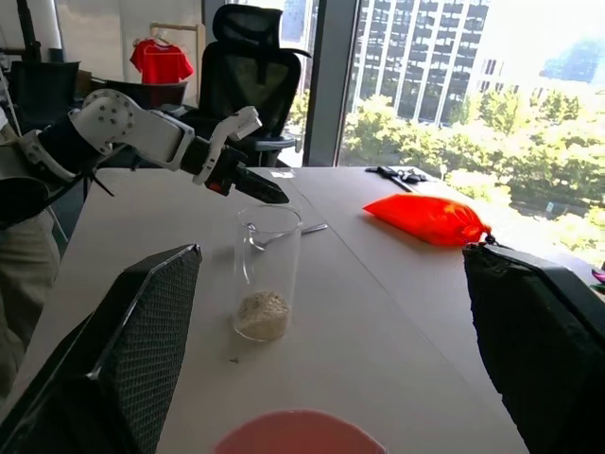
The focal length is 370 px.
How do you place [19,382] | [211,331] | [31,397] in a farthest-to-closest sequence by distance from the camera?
[211,331] > [19,382] > [31,397]

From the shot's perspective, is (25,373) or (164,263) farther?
(25,373)

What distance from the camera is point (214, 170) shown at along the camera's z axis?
462 mm

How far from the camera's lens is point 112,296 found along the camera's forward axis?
0.07 m

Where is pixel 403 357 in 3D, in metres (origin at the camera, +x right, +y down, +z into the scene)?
(0.104, 0.127, 0.381)

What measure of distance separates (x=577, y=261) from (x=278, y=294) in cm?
53.0

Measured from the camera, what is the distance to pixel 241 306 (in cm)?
39.3

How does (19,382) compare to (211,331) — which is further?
(211,331)

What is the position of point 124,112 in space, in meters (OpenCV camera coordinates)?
(-0.200, -0.136, 0.417)

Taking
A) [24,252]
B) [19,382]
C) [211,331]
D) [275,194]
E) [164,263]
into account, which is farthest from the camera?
[24,252]

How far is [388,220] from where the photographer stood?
670 millimetres

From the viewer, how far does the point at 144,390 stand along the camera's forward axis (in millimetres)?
66

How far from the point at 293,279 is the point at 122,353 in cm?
33.1

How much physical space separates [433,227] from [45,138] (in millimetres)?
548

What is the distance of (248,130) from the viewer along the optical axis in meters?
0.47

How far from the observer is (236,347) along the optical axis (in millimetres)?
375

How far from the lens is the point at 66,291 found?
1.351 feet

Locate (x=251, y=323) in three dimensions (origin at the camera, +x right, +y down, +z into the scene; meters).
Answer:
(-0.051, 0.094, 0.386)

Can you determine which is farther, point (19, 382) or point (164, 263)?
point (19, 382)

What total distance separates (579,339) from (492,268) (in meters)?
0.03

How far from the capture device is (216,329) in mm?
394

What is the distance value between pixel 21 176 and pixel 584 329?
19.29 inches

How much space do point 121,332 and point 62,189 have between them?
0.45 metres
